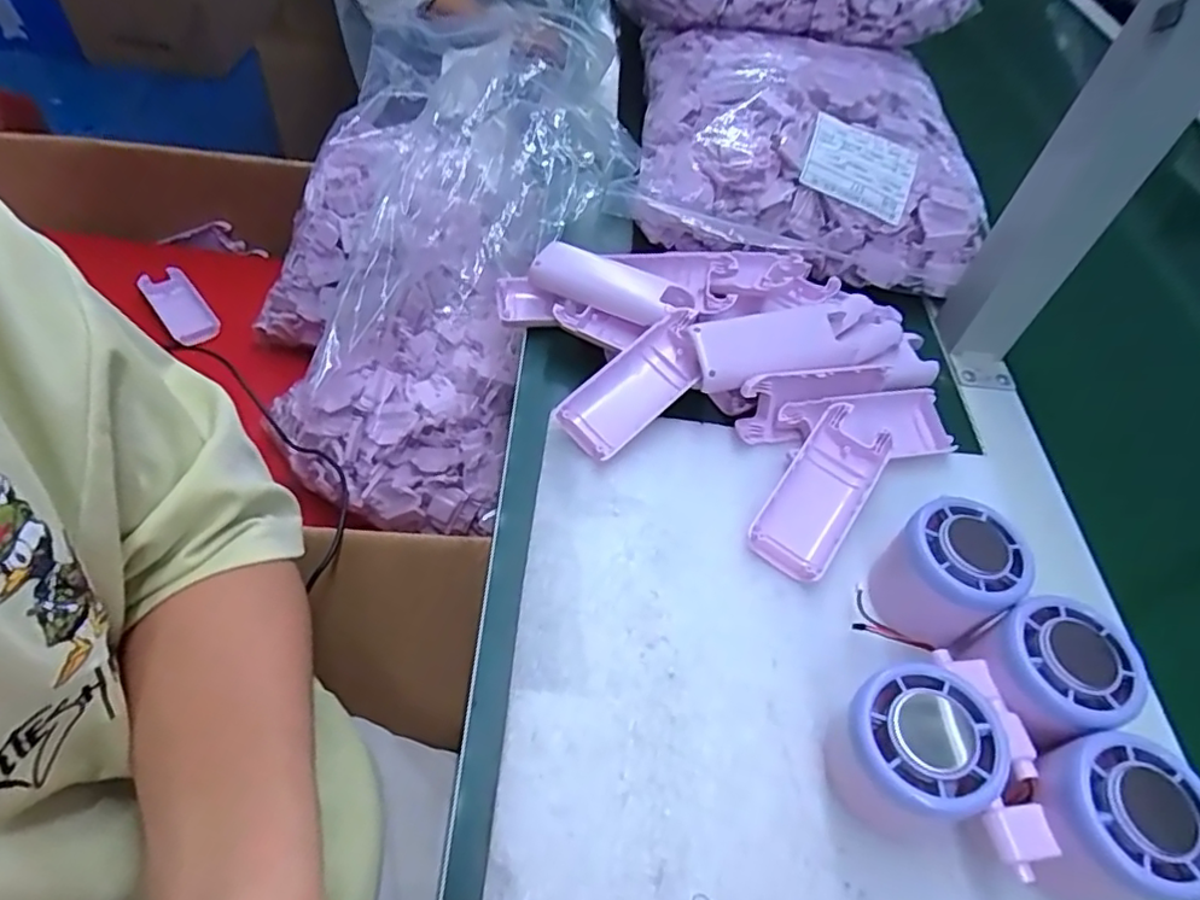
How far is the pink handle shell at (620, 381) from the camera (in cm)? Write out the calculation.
Opposite edges: (561, 425), (694, 312)
Actual span ~ 10.2 cm
Span in the image = sqrt((694 - 561)**2 + (425 - 312)**2) = 175 px
Focal length ~ 680 px
Distance from the camera = focal length * actual span / span in the image = 680 * 10.2 / 175 = 39.6 cm
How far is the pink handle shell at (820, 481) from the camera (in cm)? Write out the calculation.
Opposite edges: (852, 404), (757, 555)
Actual span ~ 9.7 cm
Span in the image = sqrt((852 - 757)**2 + (555 - 404)**2) = 178 px
Distance from the camera = focal length * actual span / span in the image = 680 * 9.7 / 178 = 37.1 cm
